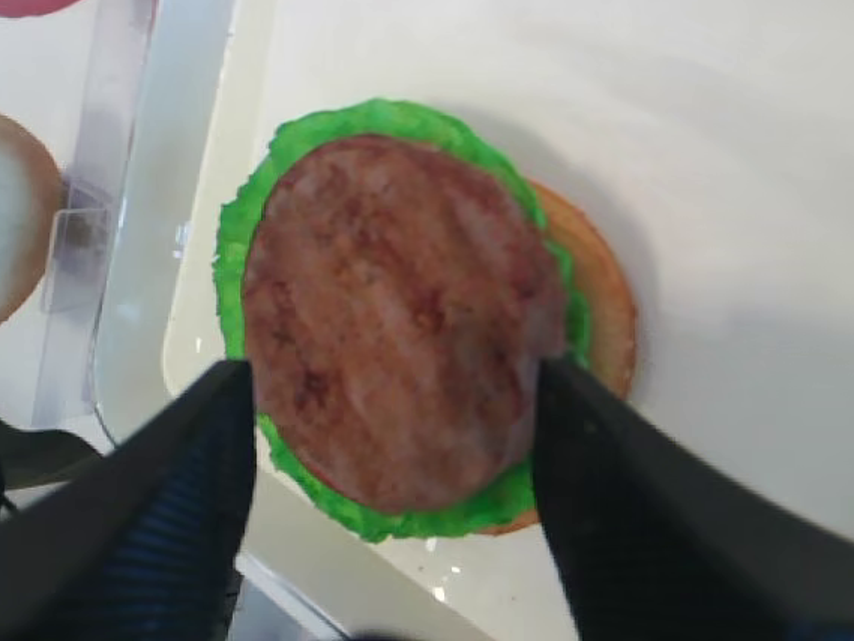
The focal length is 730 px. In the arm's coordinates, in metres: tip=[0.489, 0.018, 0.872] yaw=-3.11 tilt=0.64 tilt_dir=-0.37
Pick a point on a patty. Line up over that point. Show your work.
Patty: at (402, 291)
Where the gripper would land: (492, 358)
Gap right in the image ≈ -0.021 m
Gap up in the image ≈ 0.013 m
Image right, in the arm's axes = (cos(yaw), sin(yaw)) = (cos(-3.11), sin(-3.11)) = (-1.000, -0.032)
Image up, in the arm's axes = (-sin(yaw), cos(yaw)) = (0.032, -1.000)
Move = gap right * image right + gap up * image up = -0.021 * (-1.000, -0.032) + 0.013 * (0.032, -1.000) = (0.021, -0.012) m
Target = tip + move = (0.489, 0.018) + (0.021, -0.012) = (0.510, 0.006) m
Length of the move = sqrt(0.021^2 + (-0.012)^2) = 0.024 m
Lined up before the move (within 0.02 m)? 0.024 >= 0.02, so no
